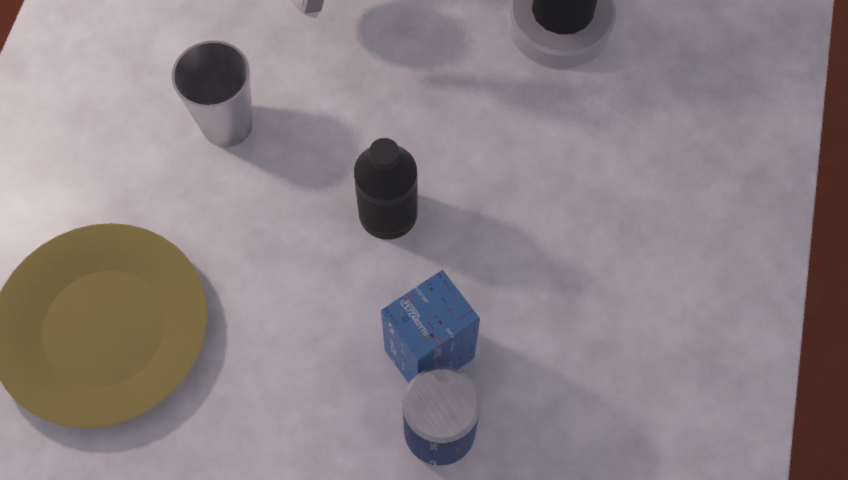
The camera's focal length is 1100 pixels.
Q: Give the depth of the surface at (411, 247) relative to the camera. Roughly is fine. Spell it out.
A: one hundred twenty-two centimetres
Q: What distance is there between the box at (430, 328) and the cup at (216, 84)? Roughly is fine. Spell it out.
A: forty-one centimetres
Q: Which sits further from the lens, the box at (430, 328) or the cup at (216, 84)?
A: the cup
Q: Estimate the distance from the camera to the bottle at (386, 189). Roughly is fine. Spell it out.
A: one hundred twelve centimetres
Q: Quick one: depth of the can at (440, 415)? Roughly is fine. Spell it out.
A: one hundred three centimetres
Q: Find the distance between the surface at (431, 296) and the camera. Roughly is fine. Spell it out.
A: one hundred six centimetres
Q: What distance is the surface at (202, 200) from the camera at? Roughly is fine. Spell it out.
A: one hundred twenty-four centimetres
